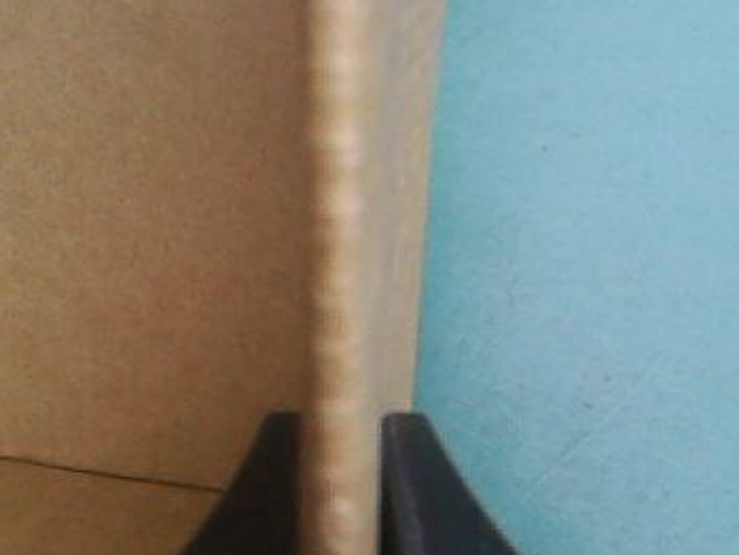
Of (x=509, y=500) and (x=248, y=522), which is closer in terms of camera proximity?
(x=248, y=522)

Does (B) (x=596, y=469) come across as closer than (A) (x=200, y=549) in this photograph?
No

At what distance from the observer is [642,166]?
0.324m

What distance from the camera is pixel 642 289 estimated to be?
0.316 meters

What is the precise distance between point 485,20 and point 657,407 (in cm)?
13.1

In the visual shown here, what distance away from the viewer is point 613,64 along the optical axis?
33.1 cm

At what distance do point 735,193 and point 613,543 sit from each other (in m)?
0.110

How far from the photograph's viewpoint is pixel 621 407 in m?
0.310

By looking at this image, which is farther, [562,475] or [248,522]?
[562,475]

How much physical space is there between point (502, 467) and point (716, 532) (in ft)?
0.199

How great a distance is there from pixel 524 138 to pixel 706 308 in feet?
0.243

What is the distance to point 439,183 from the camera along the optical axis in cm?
32.5

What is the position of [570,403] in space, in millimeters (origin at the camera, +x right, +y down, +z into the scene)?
(58, 36, 310)

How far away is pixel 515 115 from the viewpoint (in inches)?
12.94

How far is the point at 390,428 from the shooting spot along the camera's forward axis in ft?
0.366

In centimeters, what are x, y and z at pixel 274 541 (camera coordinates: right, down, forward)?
(-0.8, 2.2, 9.1)

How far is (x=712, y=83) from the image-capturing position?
328 mm

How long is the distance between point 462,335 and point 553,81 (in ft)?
0.283

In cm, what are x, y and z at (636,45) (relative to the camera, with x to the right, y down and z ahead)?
(8.5, -7.4, 33.2)

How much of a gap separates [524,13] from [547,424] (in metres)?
0.130

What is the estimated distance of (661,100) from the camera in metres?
0.328
